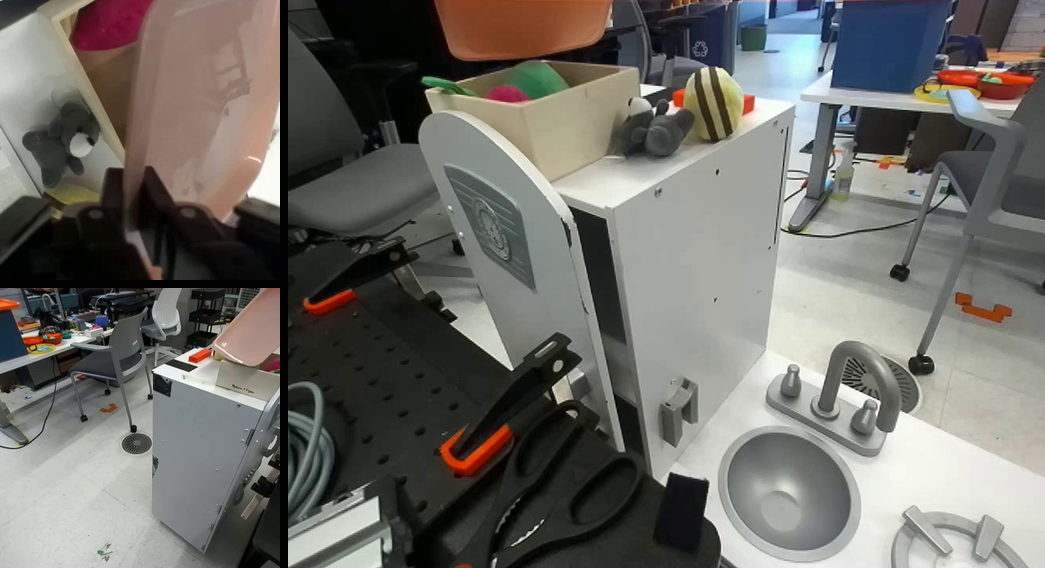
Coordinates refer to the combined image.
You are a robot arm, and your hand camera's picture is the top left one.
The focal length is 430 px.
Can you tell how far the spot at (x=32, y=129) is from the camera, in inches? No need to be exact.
14 in
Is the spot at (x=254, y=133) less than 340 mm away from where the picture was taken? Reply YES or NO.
YES
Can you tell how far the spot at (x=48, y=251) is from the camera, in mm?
109 mm
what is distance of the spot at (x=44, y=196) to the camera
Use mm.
367 mm
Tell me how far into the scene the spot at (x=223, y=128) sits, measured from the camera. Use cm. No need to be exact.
23 cm
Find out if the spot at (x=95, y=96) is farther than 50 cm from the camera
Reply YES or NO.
NO
